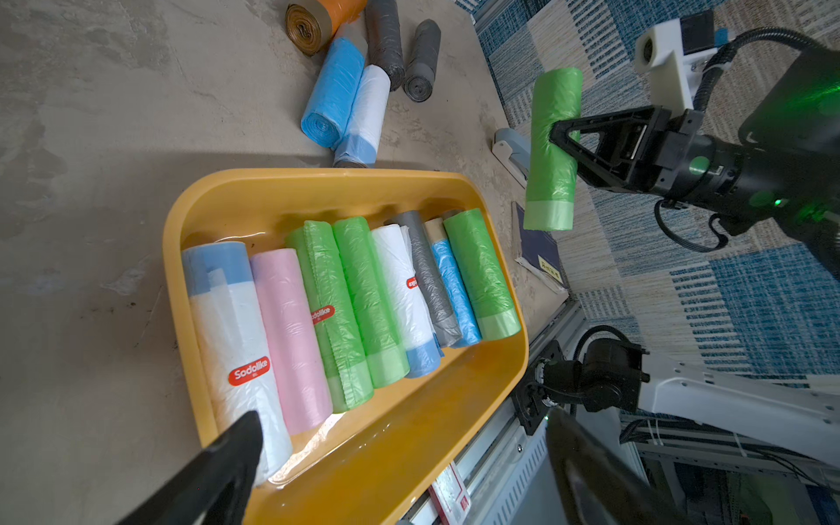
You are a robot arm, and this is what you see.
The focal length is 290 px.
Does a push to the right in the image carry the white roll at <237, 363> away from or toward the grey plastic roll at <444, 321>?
toward
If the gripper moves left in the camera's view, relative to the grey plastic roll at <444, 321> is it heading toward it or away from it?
away from it
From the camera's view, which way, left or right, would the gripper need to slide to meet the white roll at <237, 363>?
left
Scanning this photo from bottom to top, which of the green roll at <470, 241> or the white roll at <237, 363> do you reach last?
the green roll
